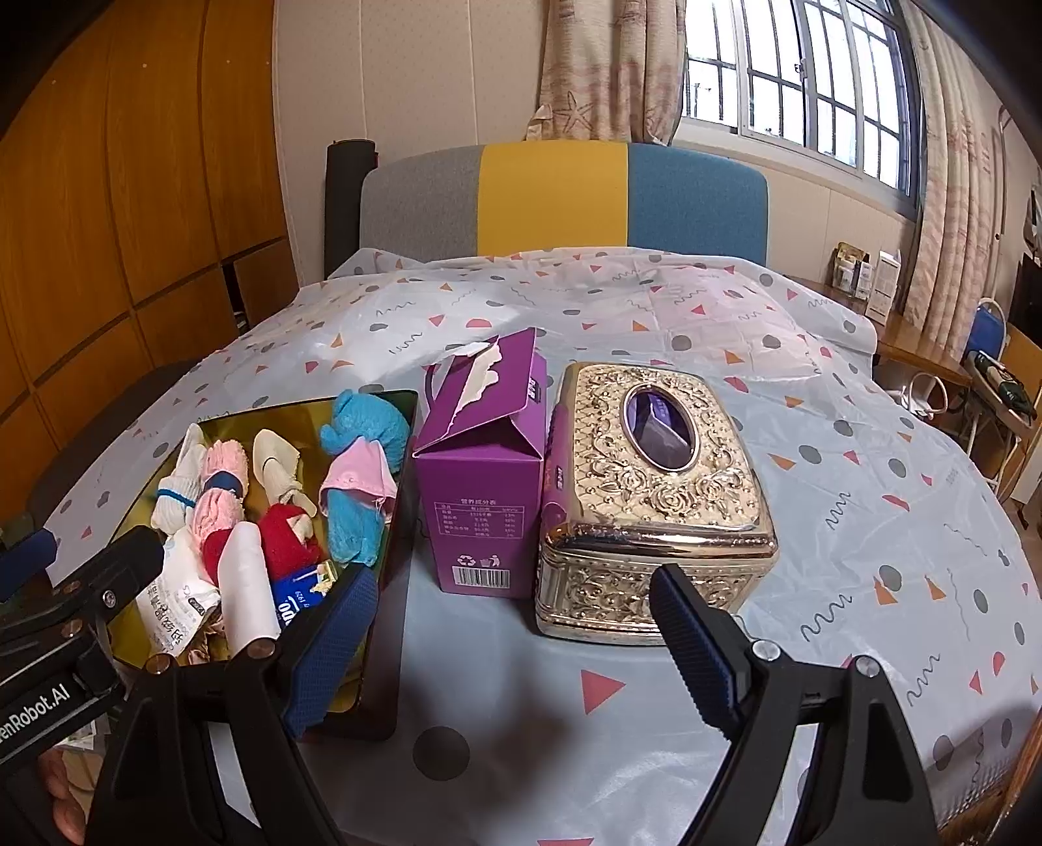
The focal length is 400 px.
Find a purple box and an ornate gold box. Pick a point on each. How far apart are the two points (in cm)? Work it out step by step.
Purple box: pixel (479, 462), depth ≈ 17.7 cm
Ornate gold box: pixel (649, 480), depth ≈ 18.4 cm
Difference in the image plane ≈ 8.1 cm
Depth difference = 18.4 − 17.7 = 0.7 cm
Total distance = √(difference in the image plane² + depth difference²) = √(8.1² + 0.7²) = 8.1 cm
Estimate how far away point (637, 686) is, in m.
0.195
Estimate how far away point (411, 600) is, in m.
0.246
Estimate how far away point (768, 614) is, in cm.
22.2
